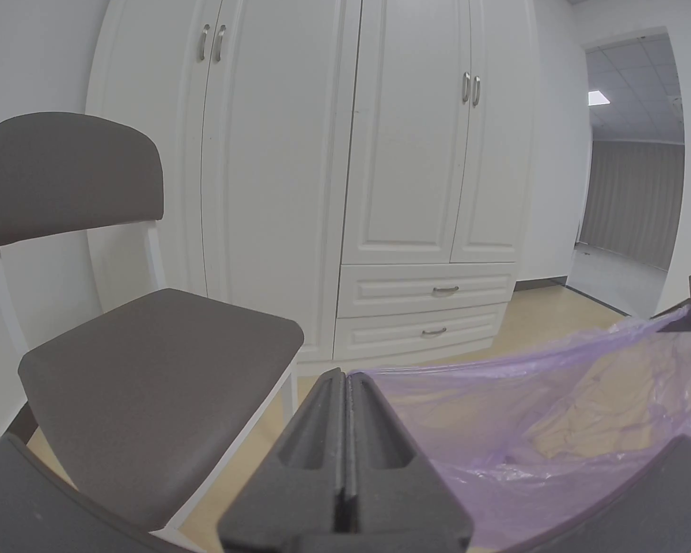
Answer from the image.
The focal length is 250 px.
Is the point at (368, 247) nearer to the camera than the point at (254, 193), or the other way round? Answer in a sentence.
Between the point at (254, 193) and the point at (368, 247), the lens is nearest to the point at (254, 193).
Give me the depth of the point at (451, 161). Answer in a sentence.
From the lens, the point at (451, 161) is about 70 centimeters away.
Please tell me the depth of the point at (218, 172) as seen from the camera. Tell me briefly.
The scene depth at the point at (218, 172) is 56 centimeters.
